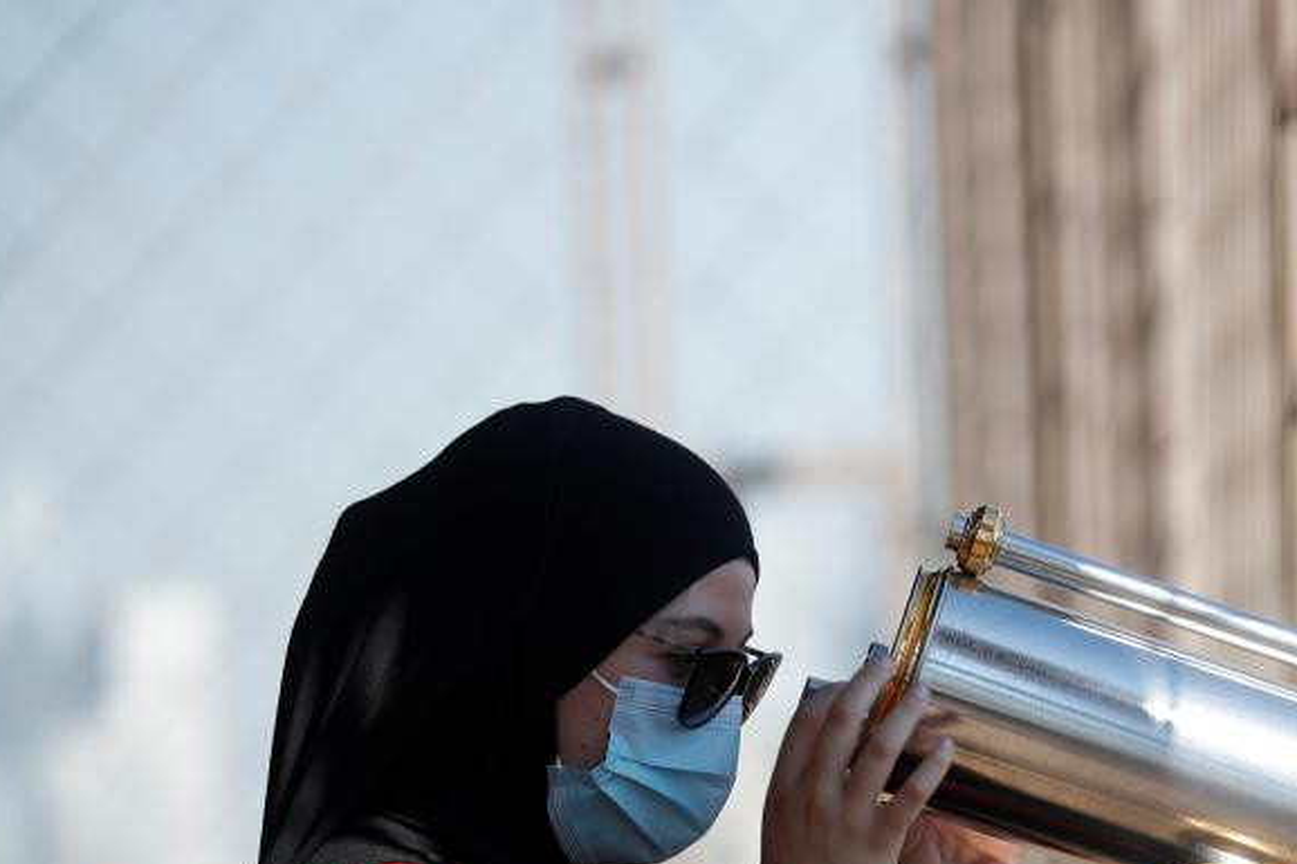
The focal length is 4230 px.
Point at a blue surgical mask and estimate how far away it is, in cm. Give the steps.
Location: (645, 779)
Edge pixels: (568, 856), (732, 699)
Apparent size = √((732 - 568)² + (856 - 699)²) = 227 px
Real size ≈ 12.2 cm
Depth = focal length · real size / apparent size = 4230 · 12.2 / 227 = 227.3 cm
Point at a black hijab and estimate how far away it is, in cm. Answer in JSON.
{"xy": [449, 775], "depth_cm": 221.4}
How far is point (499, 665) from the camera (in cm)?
219.8
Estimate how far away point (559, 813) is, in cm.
225.7
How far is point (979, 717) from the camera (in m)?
2.093
